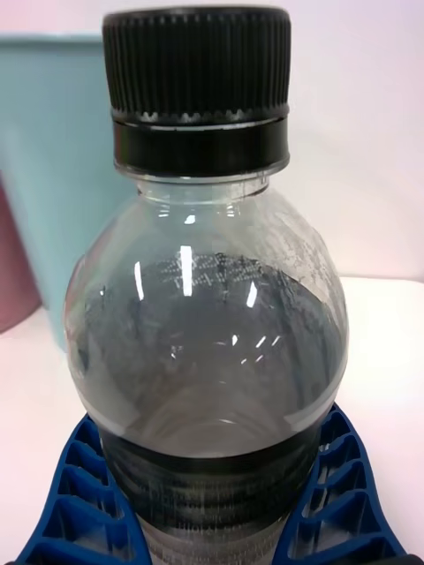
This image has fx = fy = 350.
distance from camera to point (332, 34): 10.8 in
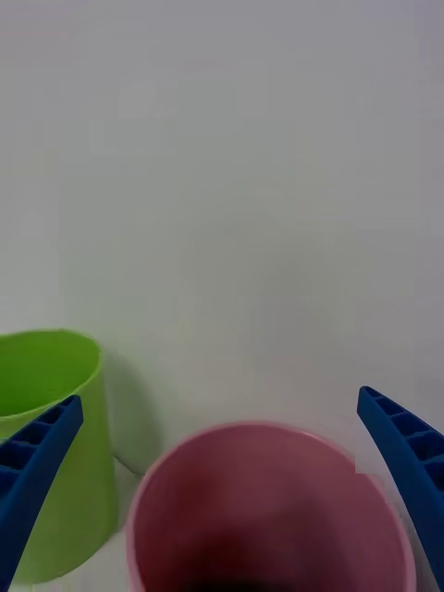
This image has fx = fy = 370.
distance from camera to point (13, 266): 21.8 in
